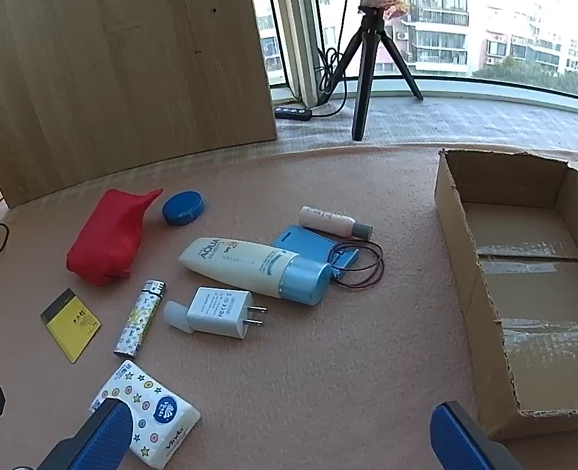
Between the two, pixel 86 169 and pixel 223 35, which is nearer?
pixel 223 35

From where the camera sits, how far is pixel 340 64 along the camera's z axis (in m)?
0.480

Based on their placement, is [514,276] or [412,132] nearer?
[514,276]

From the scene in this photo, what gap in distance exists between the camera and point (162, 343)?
10.77 inches

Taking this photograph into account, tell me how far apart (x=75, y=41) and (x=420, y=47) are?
547 mm

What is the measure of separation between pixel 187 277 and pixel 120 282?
0.259 feet

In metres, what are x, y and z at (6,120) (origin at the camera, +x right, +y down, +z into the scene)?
(-0.473, -0.224, 0.442)

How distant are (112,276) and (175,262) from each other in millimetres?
67

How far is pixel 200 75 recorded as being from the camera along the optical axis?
1.426 ft

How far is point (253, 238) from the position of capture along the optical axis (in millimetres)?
347

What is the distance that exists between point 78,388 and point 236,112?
0.385m

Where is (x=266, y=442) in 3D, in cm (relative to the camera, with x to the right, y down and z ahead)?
(-1.5, 13.6, 20.5)

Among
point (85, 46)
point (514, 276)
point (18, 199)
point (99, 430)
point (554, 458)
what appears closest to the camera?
point (99, 430)

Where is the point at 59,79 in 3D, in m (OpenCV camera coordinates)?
(-0.337, -0.255, 0.419)

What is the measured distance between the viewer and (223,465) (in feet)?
0.641

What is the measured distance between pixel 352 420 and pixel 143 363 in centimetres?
17.5

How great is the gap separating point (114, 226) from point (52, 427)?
205 mm

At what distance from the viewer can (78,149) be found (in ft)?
1.591

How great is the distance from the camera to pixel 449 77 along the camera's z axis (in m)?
0.562

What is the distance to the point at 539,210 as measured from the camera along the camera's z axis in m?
0.318

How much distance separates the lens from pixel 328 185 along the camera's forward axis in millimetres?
392

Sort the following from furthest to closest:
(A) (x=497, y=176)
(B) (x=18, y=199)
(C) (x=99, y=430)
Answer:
(B) (x=18, y=199), (A) (x=497, y=176), (C) (x=99, y=430)

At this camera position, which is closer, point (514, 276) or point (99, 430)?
point (99, 430)
